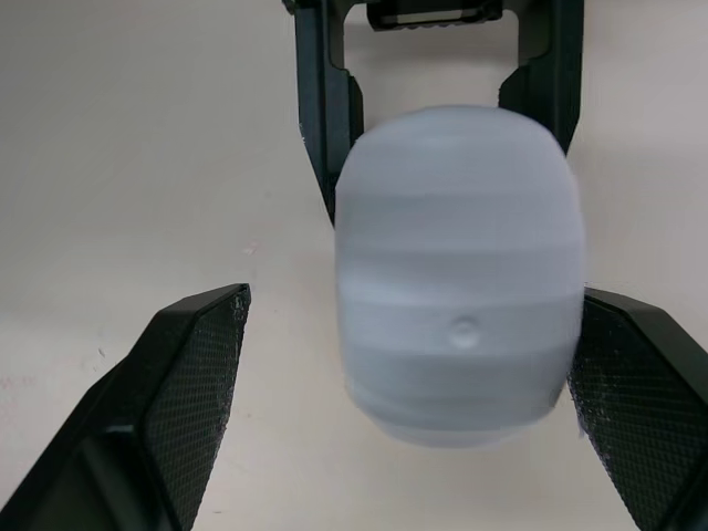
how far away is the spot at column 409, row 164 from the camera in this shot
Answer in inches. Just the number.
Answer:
3.1
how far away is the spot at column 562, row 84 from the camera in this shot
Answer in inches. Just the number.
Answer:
4.5
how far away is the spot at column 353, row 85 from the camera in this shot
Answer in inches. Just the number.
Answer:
5.1
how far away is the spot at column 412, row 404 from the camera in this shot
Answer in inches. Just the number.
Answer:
3.4
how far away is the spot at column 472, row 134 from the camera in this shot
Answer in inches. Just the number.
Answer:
3.0
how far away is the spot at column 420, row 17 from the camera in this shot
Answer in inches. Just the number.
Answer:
5.3
